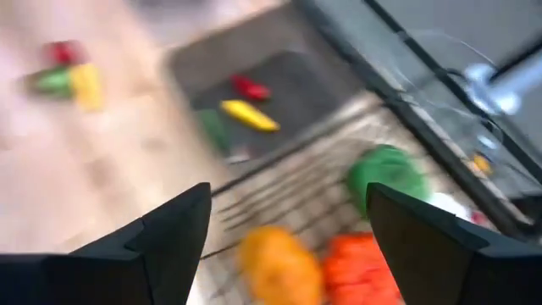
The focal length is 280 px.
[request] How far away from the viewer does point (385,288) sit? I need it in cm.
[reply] Maybe 24.1 cm.
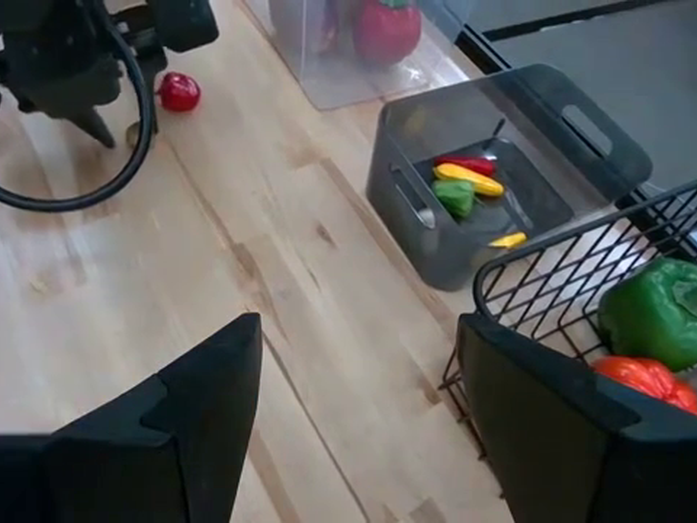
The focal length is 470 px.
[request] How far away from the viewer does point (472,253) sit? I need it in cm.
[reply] Maybe 32.1 cm.
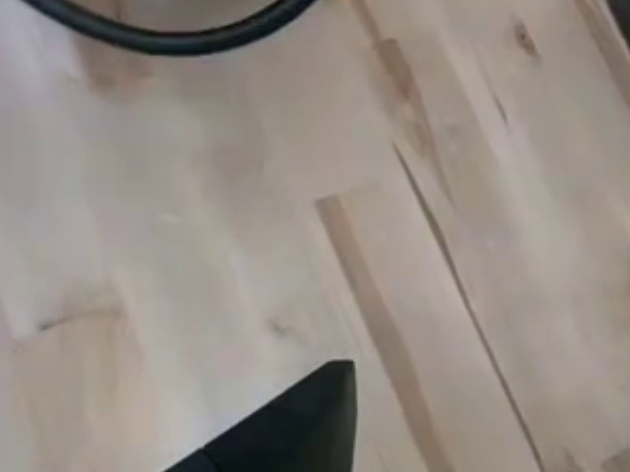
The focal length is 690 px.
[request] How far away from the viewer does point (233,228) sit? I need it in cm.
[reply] Maybe 31.2 cm.
